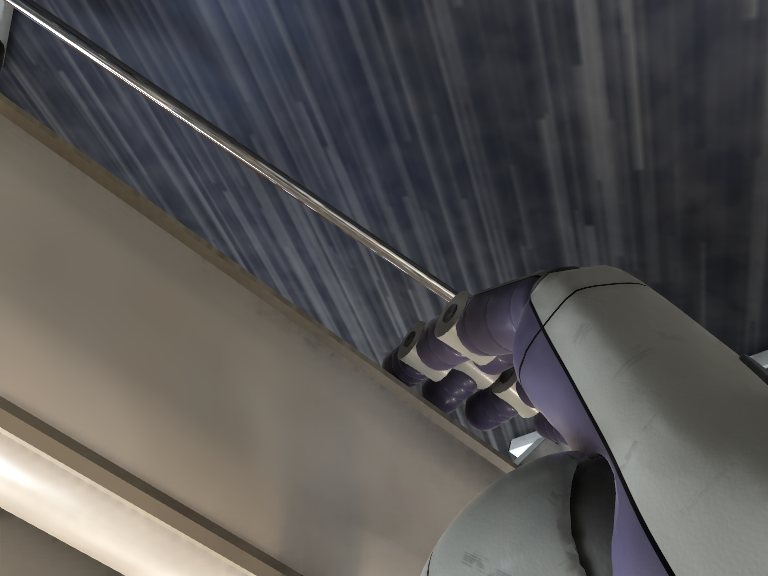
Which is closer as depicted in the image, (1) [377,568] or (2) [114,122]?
(1) [377,568]

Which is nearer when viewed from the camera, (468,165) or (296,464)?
(296,464)

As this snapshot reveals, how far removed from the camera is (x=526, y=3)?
0.603 metres

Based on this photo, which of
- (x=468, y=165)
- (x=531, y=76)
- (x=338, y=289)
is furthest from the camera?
(x=338, y=289)

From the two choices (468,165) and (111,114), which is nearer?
(468,165)

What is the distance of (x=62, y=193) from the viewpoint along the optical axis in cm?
15.6

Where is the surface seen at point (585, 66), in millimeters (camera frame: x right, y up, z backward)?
(194, 214, -627)

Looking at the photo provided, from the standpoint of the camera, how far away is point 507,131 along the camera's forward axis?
705mm

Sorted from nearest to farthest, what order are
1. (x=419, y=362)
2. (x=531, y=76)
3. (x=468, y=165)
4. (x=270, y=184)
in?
(x=419, y=362), (x=531, y=76), (x=468, y=165), (x=270, y=184)

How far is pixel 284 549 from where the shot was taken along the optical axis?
0.504ft

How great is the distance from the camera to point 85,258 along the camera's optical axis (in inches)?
5.98

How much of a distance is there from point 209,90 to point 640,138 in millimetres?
505

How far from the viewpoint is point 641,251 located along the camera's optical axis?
76.0cm

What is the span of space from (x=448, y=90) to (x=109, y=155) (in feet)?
1.760

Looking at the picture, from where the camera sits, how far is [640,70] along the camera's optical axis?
61.3 cm

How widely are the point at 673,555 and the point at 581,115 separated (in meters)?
0.647

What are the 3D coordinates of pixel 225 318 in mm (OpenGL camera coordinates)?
(-40, -8, -166)

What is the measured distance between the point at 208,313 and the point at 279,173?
13.96 inches

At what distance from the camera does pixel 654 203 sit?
2.326ft

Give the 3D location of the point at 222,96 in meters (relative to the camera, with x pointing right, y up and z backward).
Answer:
(-0.199, 0.236, -0.802)

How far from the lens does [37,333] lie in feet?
0.458

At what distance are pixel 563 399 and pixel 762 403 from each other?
0.031 meters
